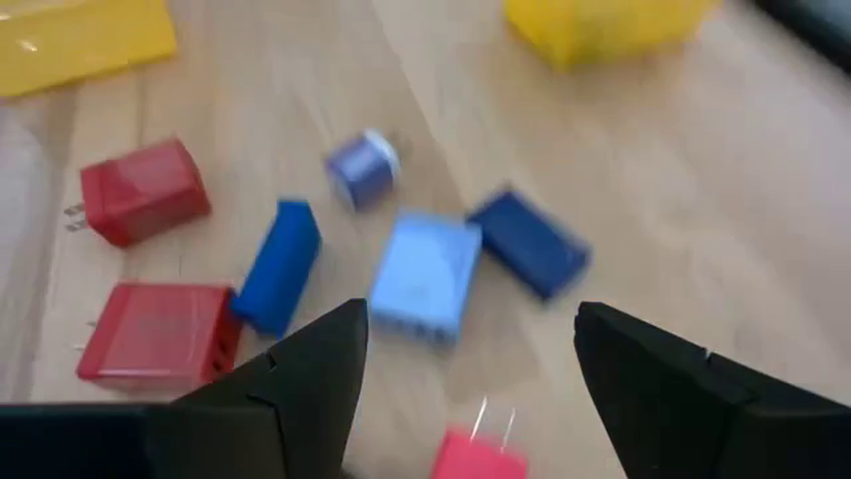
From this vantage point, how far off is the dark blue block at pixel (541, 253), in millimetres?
about 218 mm

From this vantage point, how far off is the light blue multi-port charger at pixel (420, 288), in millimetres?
about 199 mm

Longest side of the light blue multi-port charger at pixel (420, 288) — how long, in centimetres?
about 6.0 cm

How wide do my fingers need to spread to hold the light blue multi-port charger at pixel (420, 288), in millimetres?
about 42 mm

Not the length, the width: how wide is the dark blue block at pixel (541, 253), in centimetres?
about 3.3 cm

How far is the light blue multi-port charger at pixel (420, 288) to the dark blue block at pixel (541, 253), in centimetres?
about 6.6 cm

